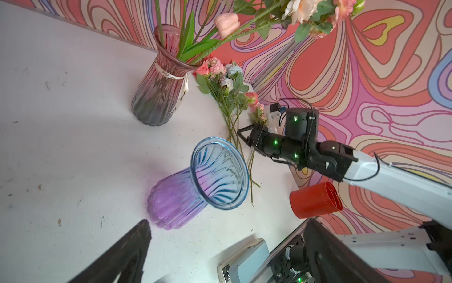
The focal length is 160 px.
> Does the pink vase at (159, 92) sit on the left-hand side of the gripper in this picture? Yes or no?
Yes.
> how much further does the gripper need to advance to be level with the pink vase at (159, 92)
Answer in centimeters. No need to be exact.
Approximately 30 cm.
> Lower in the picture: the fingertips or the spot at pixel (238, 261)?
The spot at pixel (238, 261).
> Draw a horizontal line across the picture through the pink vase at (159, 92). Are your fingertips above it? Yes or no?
No.
